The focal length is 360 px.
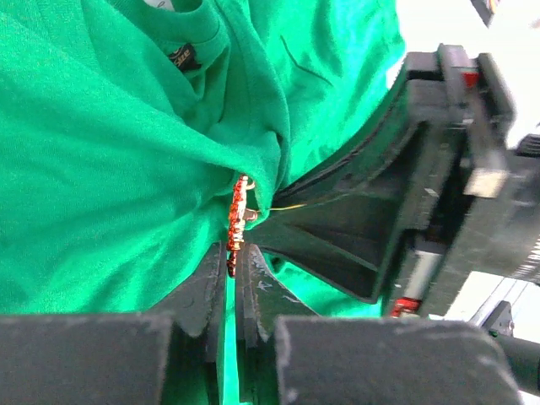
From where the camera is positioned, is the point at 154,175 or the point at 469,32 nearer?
the point at 154,175

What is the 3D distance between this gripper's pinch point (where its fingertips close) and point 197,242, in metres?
0.049

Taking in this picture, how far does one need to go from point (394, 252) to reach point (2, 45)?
0.537ft

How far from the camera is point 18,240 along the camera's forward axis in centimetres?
14.1

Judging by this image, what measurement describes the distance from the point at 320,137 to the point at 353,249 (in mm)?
136

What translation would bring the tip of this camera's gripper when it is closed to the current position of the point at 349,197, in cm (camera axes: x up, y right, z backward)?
(2.2, 4.6, -0.1)

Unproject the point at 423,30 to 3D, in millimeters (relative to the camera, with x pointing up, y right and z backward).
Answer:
(185, 163, -403)

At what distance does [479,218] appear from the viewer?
0.378 ft

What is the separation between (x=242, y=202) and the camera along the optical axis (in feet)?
0.444

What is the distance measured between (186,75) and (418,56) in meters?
0.109

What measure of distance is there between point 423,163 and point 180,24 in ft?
0.427

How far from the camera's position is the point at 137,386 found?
0.029 m

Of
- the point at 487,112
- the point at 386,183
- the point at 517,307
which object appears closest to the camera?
the point at 487,112

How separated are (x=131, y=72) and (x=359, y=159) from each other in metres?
0.108

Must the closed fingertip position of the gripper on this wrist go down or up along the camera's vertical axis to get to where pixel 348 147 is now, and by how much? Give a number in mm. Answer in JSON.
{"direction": "up", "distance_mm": 44}

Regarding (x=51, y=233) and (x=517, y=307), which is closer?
(x=51, y=233)

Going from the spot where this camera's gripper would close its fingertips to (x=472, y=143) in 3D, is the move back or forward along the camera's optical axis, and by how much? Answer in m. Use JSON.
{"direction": "back", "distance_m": 0.043}

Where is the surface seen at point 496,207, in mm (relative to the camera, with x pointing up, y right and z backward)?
(-2, 66, -112)

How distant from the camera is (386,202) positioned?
144 mm

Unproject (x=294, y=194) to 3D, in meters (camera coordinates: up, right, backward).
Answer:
(0.004, 0.011, -0.170)

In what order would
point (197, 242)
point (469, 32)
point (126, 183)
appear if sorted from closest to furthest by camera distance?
point (126, 183), point (197, 242), point (469, 32)

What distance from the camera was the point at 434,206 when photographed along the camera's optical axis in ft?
0.436

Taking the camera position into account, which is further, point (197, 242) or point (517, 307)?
point (517, 307)

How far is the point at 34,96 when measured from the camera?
13.0cm

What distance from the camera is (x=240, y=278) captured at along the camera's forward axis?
101 millimetres

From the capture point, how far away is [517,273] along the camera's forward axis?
13.7 centimetres

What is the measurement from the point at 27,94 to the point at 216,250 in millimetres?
92
